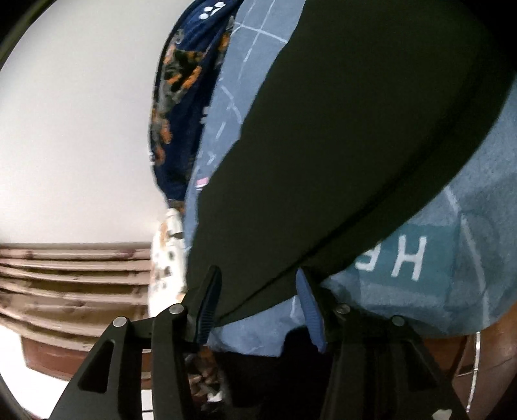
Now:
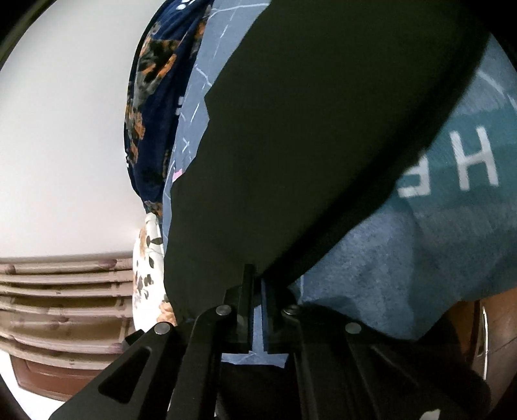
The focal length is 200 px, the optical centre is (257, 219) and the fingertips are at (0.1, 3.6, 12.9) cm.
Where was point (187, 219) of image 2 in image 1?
[210, 221]
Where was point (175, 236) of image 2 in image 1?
[197, 236]
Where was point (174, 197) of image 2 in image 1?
[200, 204]
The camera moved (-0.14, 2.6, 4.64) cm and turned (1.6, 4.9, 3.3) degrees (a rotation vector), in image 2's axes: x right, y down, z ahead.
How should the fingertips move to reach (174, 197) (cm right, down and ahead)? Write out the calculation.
Match in image 1: (200, 204)
Lens distortion: too large to triangulate
Estimated depth: about 29.5 cm
Right of the camera: about -13.1 cm
Down from the camera: about -3.5 cm
From the fingertips = (right, down, depth) - fingertips = (-13.1, -3.5, 29.5) - (0.1, 3.6, 12.9) = (-13.2, -7.1, 16.6) cm
Is that point where the fingertips would close? no
